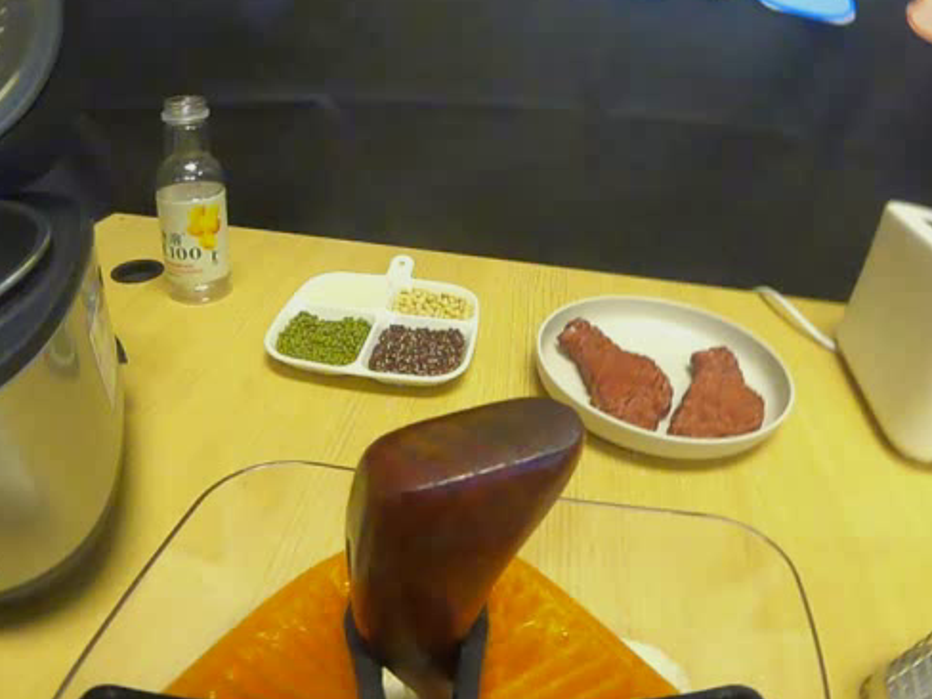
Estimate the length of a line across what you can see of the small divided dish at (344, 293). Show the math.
Physical span: about 16.6 cm
Edges: (285, 302), (476, 330)
Span in the image = sqrt((476 - 285)^2 + (330 - 302)^2) = 193 px
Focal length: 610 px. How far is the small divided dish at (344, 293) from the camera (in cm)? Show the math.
Distance = focal length * physical span / span in the image = 610 * 16.6 / 193 = 52.5 cm
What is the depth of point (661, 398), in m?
0.402
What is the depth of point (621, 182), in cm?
71.9
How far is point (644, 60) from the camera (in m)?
0.647
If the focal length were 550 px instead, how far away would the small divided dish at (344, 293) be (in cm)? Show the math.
Distance = focal length * physical span / span in the image = 550 * 16.6 / 193 = 47.3 cm
